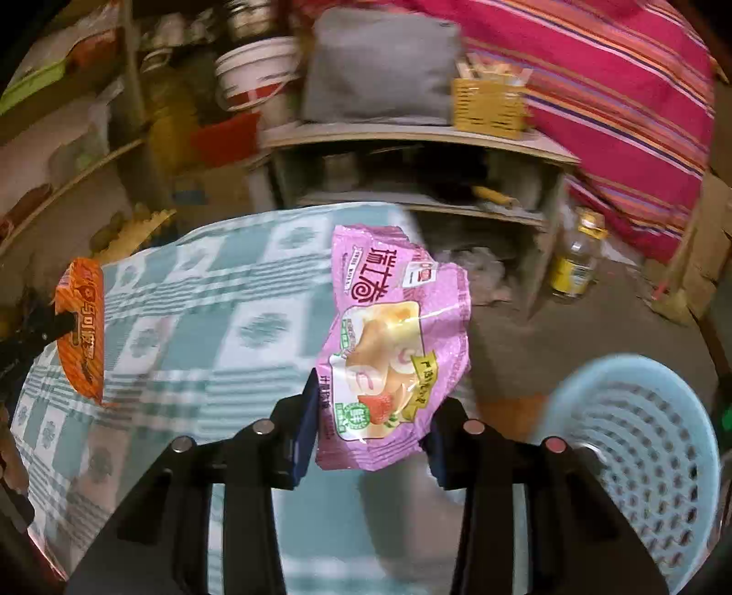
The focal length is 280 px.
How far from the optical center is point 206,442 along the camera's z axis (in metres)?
0.17

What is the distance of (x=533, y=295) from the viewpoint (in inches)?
28.88

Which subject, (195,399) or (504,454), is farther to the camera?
(195,399)

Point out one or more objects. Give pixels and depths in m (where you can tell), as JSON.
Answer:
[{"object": "pink wrapper", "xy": [394, 348], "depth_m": 0.097}, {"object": "blue basket", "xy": [641, 440]}]

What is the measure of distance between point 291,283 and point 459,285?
8.71 inches

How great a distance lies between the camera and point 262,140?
0.72 meters

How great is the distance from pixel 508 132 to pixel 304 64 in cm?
70.7

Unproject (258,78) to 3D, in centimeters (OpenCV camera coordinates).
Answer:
(-33.9, -69.3, 62.8)

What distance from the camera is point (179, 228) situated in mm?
737

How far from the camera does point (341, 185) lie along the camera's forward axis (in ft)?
2.57

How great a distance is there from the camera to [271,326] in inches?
9.76

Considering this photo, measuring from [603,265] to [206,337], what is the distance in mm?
1524

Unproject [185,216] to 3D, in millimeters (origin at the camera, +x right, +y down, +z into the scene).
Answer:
(-562, -260, 711)

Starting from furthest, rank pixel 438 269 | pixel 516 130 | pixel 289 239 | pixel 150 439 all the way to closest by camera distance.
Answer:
pixel 516 130 → pixel 289 239 → pixel 150 439 → pixel 438 269

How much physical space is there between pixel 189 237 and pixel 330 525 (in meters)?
0.42

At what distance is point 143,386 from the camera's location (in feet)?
0.67

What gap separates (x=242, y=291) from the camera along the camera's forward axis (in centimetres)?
28.9

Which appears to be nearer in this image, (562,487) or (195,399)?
(562,487)
